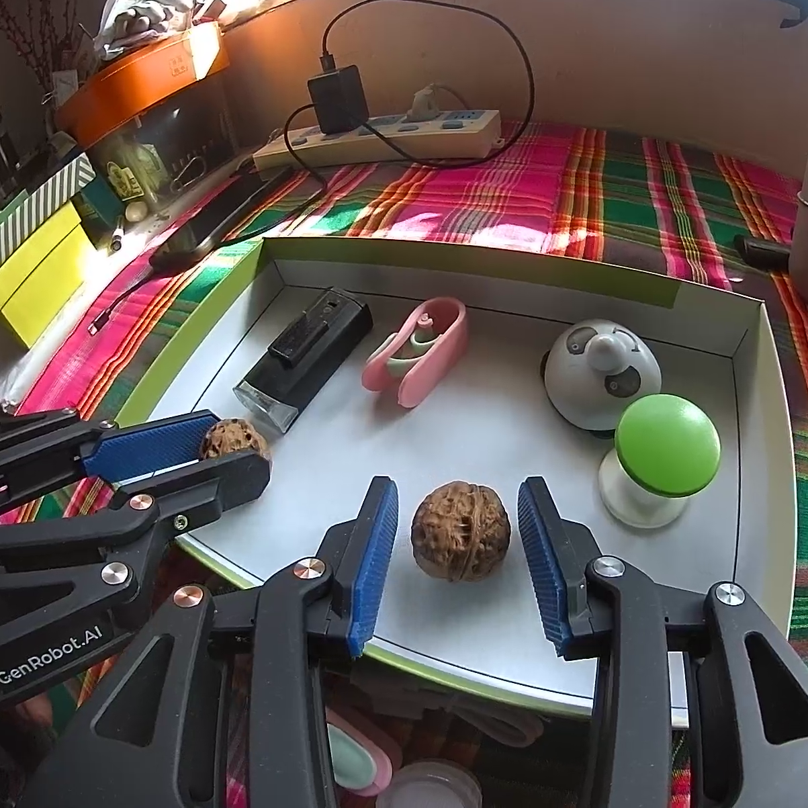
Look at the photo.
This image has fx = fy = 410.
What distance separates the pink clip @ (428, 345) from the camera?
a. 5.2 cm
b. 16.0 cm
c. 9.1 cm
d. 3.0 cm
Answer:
b
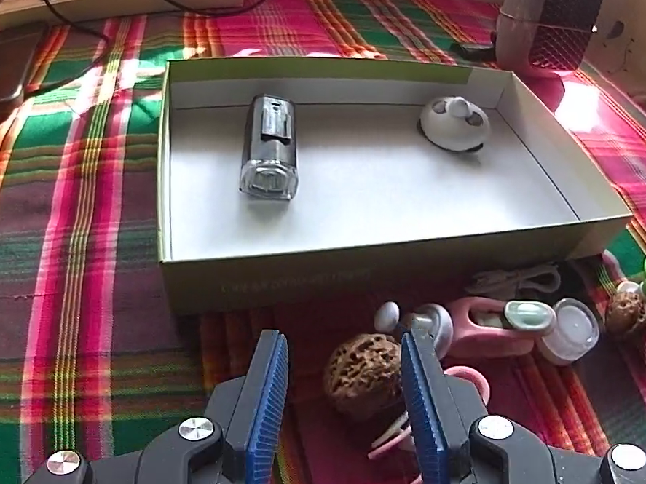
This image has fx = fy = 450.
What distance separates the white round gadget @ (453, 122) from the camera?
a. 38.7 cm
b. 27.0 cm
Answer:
b
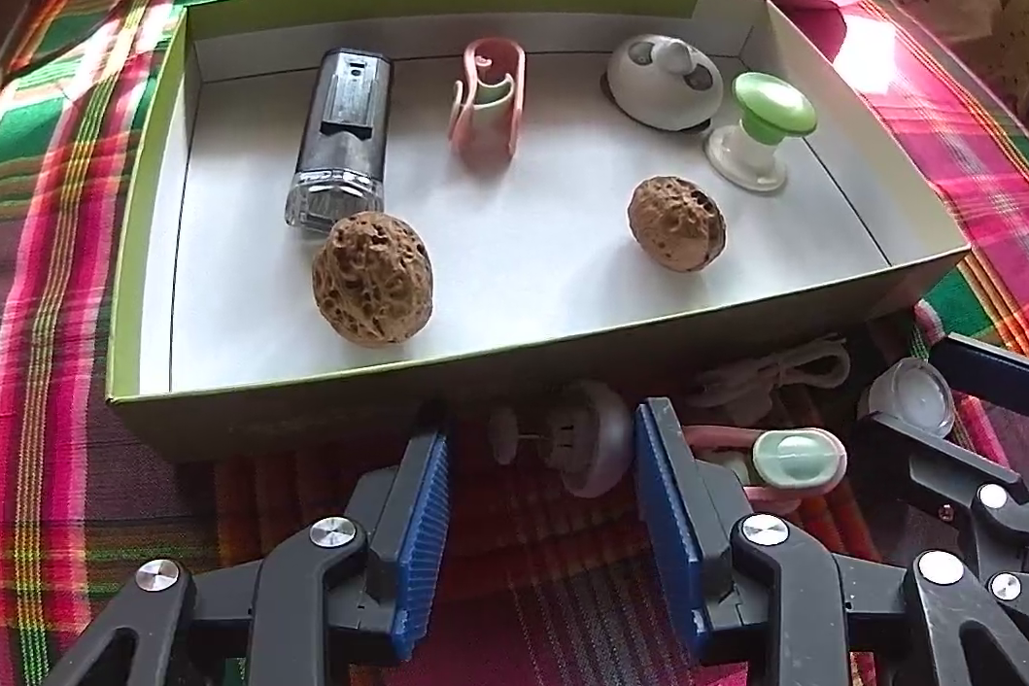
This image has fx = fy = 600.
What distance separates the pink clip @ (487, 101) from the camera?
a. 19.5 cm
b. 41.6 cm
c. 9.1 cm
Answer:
a
